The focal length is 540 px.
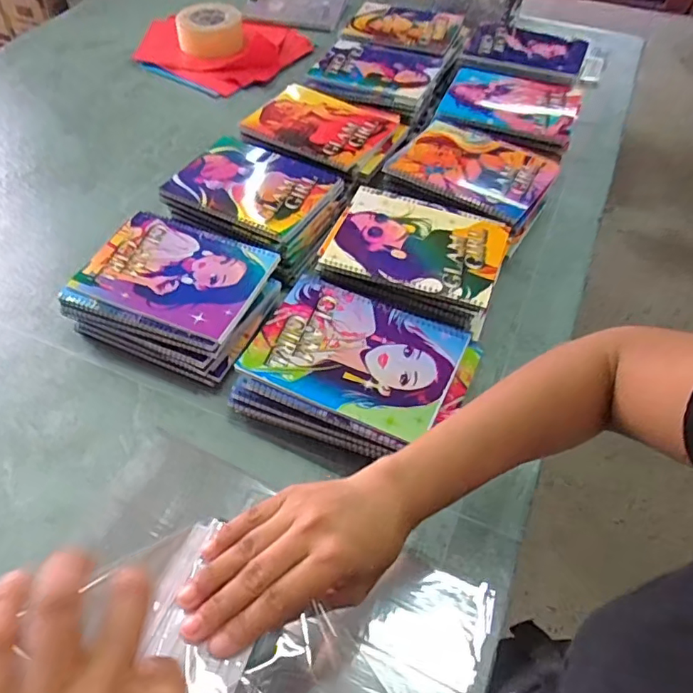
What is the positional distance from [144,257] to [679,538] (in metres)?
1.527

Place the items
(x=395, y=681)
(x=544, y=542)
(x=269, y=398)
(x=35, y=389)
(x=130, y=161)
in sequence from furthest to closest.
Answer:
(x=544, y=542)
(x=130, y=161)
(x=35, y=389)
(x=269, y=398)
(x=395, y=681)

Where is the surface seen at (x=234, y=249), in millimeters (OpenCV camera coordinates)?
(-136, -116, 646)

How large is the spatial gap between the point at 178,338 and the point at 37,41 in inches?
40.25

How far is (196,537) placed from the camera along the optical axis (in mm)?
304

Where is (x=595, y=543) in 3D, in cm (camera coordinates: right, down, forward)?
(69.1, 55.0, 150.5)

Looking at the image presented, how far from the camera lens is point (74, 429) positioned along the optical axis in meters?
0.565

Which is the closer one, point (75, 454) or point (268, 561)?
point (268, 561)

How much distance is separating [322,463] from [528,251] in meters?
0.444

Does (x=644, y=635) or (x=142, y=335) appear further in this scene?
(x=142, y=335)

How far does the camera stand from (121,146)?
95.0 centimetres

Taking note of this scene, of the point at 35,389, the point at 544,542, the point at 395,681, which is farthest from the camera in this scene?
the point at 544,542

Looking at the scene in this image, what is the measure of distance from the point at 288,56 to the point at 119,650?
4.030ft

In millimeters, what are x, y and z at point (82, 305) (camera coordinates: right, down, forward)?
(-298, -46, 590)

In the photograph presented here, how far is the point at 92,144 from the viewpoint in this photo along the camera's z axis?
0.949 m

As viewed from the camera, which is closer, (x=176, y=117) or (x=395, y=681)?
(x=395, y=681)

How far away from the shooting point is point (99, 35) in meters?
1.279

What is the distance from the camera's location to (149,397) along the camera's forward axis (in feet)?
1.955

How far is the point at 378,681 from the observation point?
0.439 m

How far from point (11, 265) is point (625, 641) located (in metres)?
0.812

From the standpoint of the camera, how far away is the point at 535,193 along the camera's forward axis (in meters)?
0.766

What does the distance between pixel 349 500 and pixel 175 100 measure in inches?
38.92

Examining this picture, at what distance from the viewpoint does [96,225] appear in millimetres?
795
